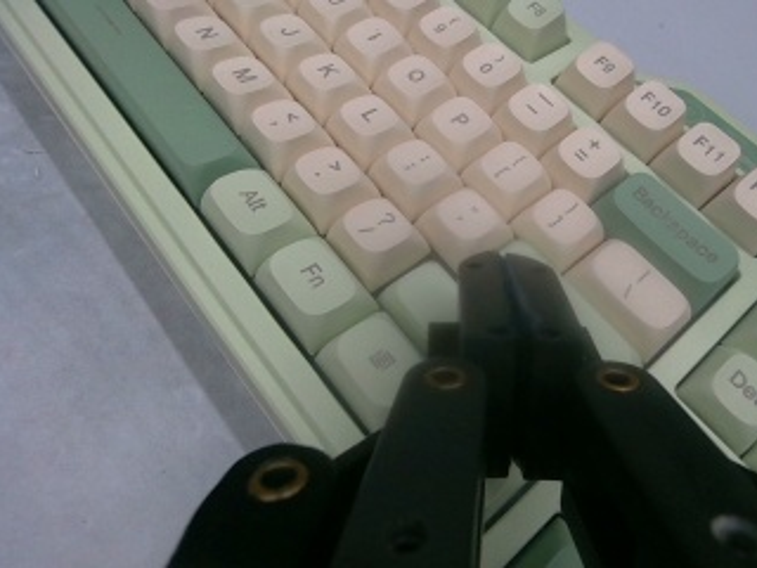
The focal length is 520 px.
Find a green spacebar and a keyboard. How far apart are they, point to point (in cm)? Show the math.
Green spacebar: pixel (195, 147), depth: about 11.8 cm
Keyboard: pixel (334, 143), depth: about 13.2 cm
Offset in the image plane: about 3.0 cm
Depth offset = 13.2 - 11.8 = 1.4 cm
Distance = sqrt(offset in the image plane^2 + depth offset^2) = sqrt(3.0^2 + 1.4^2) = 3.3 cm
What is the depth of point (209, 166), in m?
0.117
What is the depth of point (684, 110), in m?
0.140
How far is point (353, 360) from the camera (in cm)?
10.0
